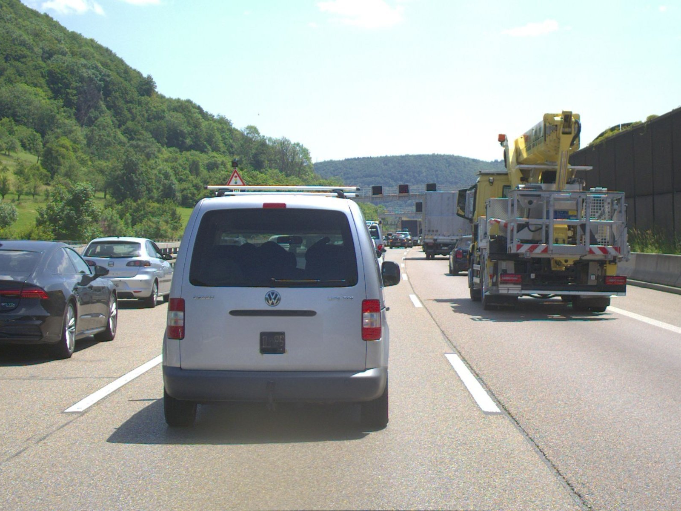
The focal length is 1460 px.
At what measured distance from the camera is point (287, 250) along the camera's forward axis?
1112 centimetres

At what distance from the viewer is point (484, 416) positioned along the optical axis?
12208 millimetres

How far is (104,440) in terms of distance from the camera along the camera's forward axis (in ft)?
35.3

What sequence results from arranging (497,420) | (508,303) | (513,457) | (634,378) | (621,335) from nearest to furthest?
(513,457)
(497,420)
(634,378)
(621,335)
(508,303)

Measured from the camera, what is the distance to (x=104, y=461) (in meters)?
9.72

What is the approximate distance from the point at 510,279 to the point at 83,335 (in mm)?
11704

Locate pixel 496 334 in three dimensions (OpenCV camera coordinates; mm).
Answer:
(2315, 1164, 21586)

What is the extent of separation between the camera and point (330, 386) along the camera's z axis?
1035 cm

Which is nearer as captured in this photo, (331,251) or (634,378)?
(331,251)

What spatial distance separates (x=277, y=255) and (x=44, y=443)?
221 centimetres

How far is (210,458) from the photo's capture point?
973 cm

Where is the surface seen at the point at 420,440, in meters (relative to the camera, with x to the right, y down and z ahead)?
(0.59, 1.35, 10.71)

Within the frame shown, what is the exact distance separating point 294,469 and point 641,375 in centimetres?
706

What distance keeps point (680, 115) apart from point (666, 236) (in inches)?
214

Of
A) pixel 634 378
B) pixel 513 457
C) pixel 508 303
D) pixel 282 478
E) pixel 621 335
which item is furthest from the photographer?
pixel 508 303

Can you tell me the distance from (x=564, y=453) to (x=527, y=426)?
1.22 meters

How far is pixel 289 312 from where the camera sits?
10.4m

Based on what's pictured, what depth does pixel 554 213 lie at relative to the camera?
27.6 m

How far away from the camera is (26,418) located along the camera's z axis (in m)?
12.1

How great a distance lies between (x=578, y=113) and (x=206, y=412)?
16.5 metres

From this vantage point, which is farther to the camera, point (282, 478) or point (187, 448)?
point (187, 448)

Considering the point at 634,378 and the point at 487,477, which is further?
the point at 634,378

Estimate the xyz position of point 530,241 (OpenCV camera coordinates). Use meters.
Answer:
(3.36, -0.24, 25.72)
